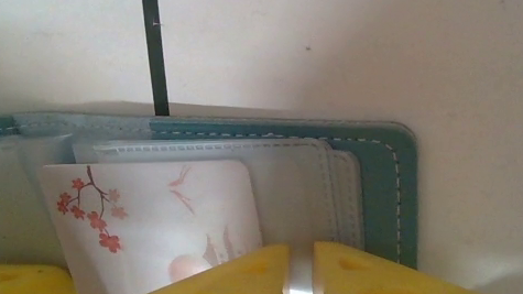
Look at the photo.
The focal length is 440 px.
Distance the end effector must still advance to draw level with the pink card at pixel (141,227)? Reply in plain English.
To be level with the pink card at pixel (141,227), the gripper must still advance 1.0 centimeters.
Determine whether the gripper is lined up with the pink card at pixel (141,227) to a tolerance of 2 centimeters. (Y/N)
N.
